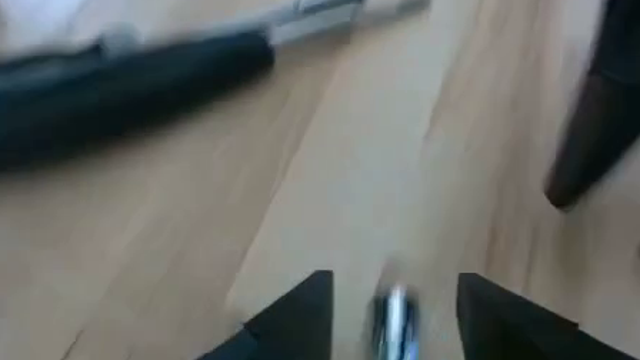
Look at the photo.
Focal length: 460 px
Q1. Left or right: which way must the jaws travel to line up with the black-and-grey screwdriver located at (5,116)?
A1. left

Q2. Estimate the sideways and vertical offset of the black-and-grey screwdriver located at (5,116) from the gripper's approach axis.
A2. left 12.7 centimeters, then up 3.4 centimeters

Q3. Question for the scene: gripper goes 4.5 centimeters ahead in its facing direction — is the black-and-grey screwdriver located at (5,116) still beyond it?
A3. yes

